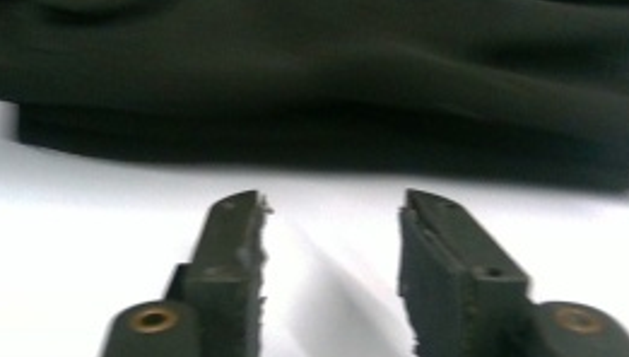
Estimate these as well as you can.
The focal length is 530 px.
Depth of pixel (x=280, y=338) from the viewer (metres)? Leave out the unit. 0.125
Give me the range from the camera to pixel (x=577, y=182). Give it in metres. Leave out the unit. 0.142
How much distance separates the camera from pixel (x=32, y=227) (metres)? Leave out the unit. 0.138
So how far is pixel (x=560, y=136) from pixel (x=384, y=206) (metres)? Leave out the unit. 0.045
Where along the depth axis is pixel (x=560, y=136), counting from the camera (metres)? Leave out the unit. 0.129
